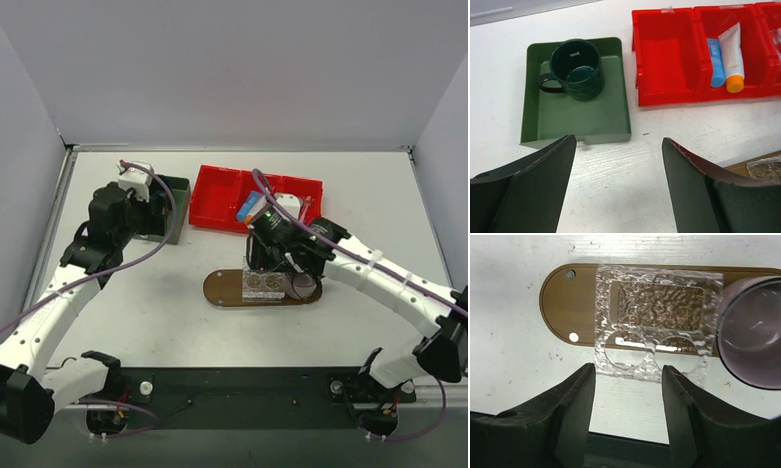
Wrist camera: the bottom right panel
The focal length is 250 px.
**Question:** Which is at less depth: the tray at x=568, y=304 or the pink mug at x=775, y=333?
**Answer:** The pink mug

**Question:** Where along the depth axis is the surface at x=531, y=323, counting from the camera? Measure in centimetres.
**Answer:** About 35.0 cm

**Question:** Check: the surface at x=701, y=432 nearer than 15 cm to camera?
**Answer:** Yes

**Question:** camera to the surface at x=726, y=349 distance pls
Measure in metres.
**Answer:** About 0.217 m

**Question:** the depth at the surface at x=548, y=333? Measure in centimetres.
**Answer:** About 34.9 cm

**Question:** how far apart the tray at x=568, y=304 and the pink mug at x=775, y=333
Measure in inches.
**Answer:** About 9.2 in

